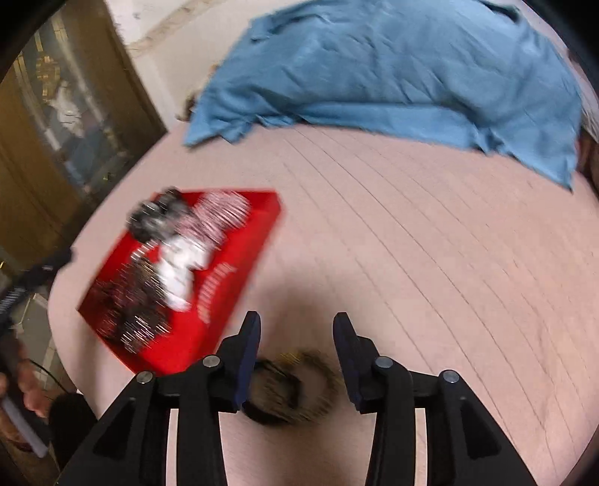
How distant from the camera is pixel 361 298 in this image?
0.190 metres

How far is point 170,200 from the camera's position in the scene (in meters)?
0.274

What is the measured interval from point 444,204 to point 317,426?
10.38 inches

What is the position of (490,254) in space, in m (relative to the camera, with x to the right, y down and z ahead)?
(0.204, -0.004, 0.176)

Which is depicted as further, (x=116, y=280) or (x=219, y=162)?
(x=219, y=162)

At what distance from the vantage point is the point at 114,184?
0.805 meters

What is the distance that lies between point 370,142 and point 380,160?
0.060 meters

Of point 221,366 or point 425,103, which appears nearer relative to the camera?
point 221,366

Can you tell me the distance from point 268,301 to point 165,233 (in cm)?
16.5

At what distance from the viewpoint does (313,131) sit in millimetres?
404

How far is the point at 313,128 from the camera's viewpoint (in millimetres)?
413

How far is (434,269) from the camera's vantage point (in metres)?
0.188

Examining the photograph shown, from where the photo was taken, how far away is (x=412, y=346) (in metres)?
0.154

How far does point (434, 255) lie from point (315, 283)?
121mm

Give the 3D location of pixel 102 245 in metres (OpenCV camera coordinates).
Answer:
(-0.402, -0.026, 0.355)

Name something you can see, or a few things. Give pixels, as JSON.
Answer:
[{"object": "red tray", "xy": [221, 284]}]

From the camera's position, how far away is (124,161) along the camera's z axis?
2.675 ft

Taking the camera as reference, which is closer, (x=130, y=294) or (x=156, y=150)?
(x=130, y=294)
